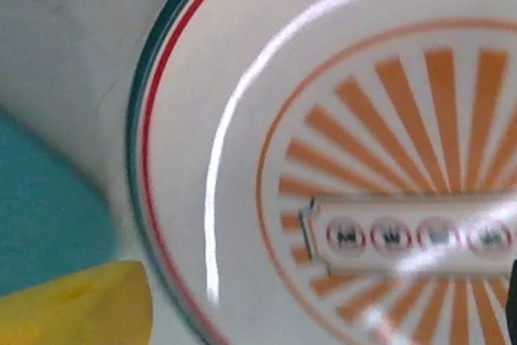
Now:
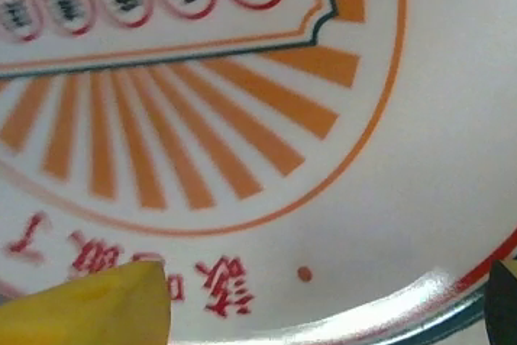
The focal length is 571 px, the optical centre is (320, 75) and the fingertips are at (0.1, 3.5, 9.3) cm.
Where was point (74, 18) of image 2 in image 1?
[439, 244]
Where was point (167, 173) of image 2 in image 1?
out of view
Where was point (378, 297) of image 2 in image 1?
out of view
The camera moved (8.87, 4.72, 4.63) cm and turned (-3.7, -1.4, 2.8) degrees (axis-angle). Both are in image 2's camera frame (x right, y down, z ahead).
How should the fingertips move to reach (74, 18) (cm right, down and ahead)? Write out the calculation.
Same point in image 1: (439, 244)
Lens distortion: small
With the camera's turn undone = (439, 244) rotated by (3.7, 1.4, -2.8) degrees = (459, 199)
Shift in x = 459 - 74 = 385 px
Pixels from centre = 459 - 320 = 139 px
Depth = (focal length * move right - pixels from centre * move ahead) / shift = (571 * 8.87 - 139 * 4.63) / 385 = (5064.77 - 643.57) / 385 = 4421.2 / 385 = 11.5 cm
Right of the camera = (x - centre x) * depth / focal length = (74 - 320) * 11.5 / 571 = -5.0 cm
Down from the camera = (y - centre y) * depth / focal length = (18 - 75) * 11.5 / 571 = -1.1 cm
Offset = (right, down, depth) - fingertips = (-5.0, -1.1, 11.5) - (0.1, 3.5, 9.3) = (-5.1, -4.6, 2.2) cm
Between the fingers? no
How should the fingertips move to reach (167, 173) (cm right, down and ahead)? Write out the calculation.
Same point in image 1: out of view, so can't triangulate
Estimated depth ~ 12.1 cm
Right of the camera = (x - centre x) * depth / focal length = (167 - 320) * 12.1 / 571 = -3.2 cm
Down from the camera = (y - centre y) * depth / focal length = (173 - 75) * 12.1 / 571 = 2.1 cm
Offset = (right, down, depth) - fingertips = (-3.2, 2.1, 12.1) - (0.1, 3.5, 9.3) = (-3.3, -1.4, 2.8) cm
Between the fingers? no
